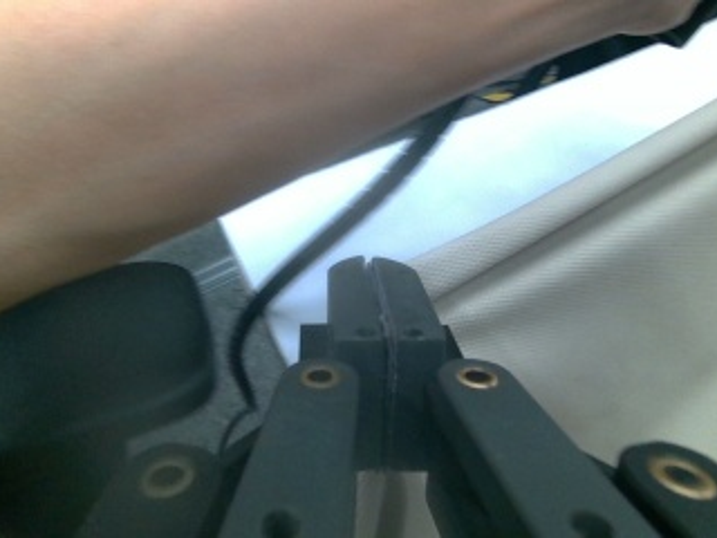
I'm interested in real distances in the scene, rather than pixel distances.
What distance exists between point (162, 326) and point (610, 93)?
37.4 centimetres

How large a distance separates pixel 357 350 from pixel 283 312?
0.19 m

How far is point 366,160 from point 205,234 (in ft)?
3.65

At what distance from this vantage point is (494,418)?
0.06m

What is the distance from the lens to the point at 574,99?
0.39 m

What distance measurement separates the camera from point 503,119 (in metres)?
0.38

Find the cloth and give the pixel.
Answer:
(632, 312)

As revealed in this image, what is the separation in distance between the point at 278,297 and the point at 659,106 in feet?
1.03

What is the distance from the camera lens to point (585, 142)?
0.35 metres

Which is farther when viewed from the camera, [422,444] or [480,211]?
[480,211]

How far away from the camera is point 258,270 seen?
0.933 ft

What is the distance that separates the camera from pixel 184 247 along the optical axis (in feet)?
4.41

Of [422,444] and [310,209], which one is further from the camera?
[310,209]

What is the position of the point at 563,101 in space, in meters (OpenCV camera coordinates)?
(0.159, -0.130, 0.389)

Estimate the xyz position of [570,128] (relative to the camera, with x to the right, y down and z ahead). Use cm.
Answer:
(15.2, -10.1, 36.2)

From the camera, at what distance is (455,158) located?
347mm

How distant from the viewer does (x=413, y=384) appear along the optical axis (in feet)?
0.26

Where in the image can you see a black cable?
(332, 236)
